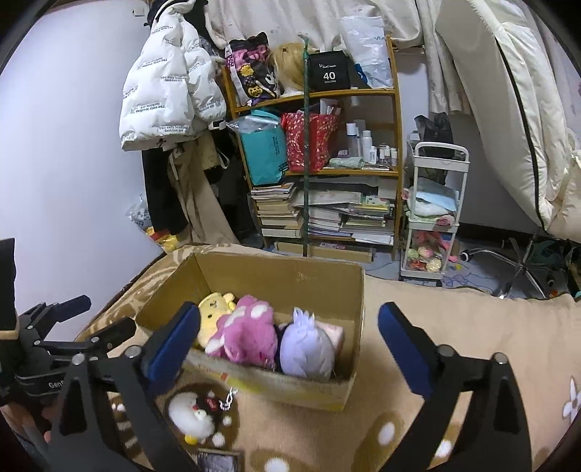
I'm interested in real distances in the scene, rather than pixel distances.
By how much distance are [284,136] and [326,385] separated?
2.968ft

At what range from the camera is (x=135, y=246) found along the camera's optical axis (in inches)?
42.17

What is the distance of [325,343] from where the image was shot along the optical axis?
0.558 ft

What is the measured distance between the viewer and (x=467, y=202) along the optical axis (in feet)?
3.02

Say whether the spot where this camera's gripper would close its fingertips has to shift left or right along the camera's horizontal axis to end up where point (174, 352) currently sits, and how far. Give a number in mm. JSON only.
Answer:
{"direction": "left", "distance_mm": 48}

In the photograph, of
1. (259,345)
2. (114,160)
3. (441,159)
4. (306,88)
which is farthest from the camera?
(114,160)

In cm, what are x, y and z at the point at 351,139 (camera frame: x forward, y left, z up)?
(85.6, -26.3, 43.1)

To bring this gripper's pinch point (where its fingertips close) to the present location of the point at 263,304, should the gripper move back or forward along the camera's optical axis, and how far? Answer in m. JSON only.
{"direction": "forward", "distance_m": 0.067}

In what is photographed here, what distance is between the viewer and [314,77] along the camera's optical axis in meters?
0.68

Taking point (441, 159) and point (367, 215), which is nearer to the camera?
point (441, 159)

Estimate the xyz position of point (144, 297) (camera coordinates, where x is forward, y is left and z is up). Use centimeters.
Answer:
(40.3, 31.6, -12.3)

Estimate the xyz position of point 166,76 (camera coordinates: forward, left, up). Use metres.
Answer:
(0.559, 0.453, 0.606)

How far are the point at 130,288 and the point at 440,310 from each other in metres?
0.69

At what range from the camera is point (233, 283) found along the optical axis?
0.32 m

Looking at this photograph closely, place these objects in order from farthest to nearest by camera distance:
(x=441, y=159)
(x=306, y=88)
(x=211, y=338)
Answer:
1. (x=306, y=88)
2. (x=441, y=159)
3. (x=211, y=338)

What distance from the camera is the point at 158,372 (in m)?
0.06

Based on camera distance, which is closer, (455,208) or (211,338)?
(211,338)

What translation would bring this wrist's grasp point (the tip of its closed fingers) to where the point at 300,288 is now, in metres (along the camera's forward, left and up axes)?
(0.162, -0.014, -0.026)

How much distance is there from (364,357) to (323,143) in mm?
796

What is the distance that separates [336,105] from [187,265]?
2.746 ft

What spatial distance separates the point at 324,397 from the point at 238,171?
1120mm

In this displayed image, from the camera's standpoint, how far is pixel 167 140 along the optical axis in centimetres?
75.5

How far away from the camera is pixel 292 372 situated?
6.36 inches

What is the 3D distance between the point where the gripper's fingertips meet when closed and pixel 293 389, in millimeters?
99

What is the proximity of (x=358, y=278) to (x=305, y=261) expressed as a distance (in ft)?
0.22

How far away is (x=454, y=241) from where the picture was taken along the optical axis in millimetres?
963
